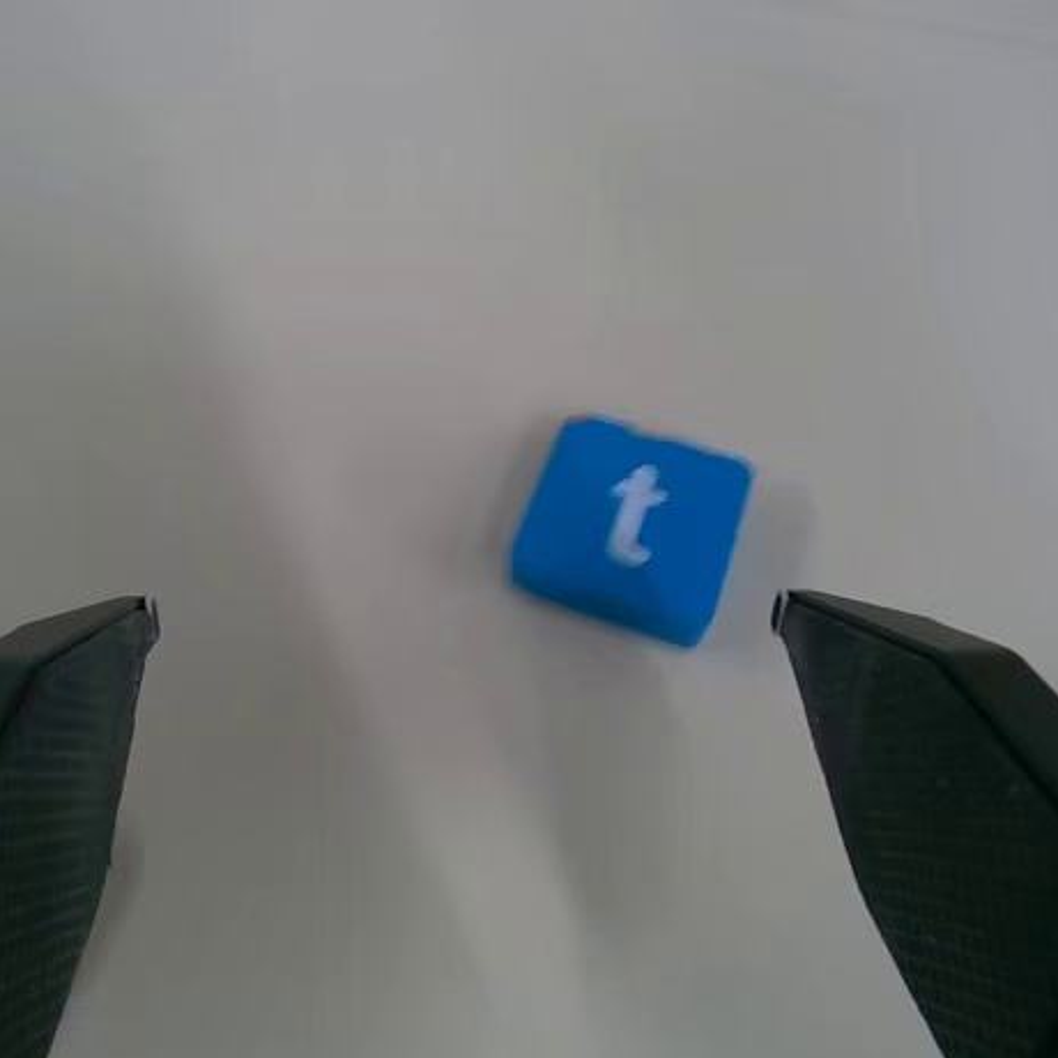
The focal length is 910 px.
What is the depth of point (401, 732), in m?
0.14
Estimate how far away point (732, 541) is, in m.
0.14
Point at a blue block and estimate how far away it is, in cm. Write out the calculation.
Location: (626, 541)
Edges: (535, 493), (729, 558)
Size in the image = √((729 - 535)² + (558 - 493)²) = 205 px
Actual size ≈ 3.1 cm
Distance from the camera = focal length · actual size / size in the image = 910 · 3.1 / 205 = 13.8 cm
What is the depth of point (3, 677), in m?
0.07
